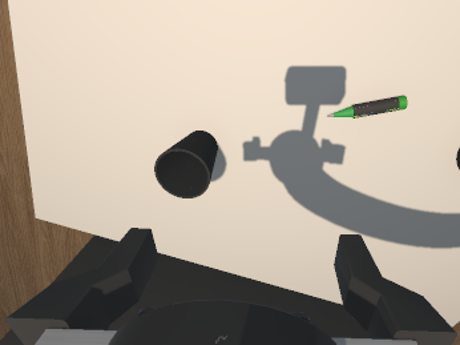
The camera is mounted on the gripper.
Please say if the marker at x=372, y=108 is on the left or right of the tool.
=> Right.
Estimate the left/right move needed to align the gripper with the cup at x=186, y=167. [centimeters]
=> 12.2 centimeters left.
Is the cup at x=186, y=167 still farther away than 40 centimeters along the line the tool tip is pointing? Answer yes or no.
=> No.
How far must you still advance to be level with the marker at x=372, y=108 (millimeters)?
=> 307 millimeters.
